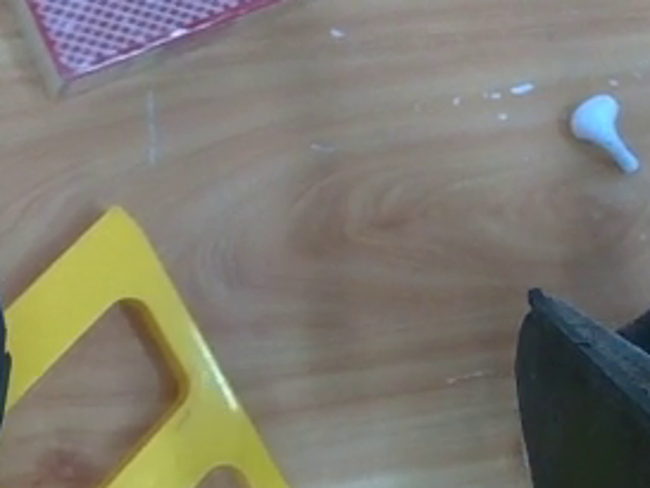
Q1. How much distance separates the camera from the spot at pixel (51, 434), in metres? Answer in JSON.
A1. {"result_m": 0.293}

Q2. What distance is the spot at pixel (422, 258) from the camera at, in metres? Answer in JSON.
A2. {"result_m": 0.341}

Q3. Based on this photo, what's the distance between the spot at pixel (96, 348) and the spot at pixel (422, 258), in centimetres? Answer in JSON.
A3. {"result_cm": 11.0}

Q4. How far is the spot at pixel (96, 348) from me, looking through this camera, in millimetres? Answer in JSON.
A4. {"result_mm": 300}

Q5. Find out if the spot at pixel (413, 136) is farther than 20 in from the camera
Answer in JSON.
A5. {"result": false}

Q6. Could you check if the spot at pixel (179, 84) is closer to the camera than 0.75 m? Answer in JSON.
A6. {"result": true}

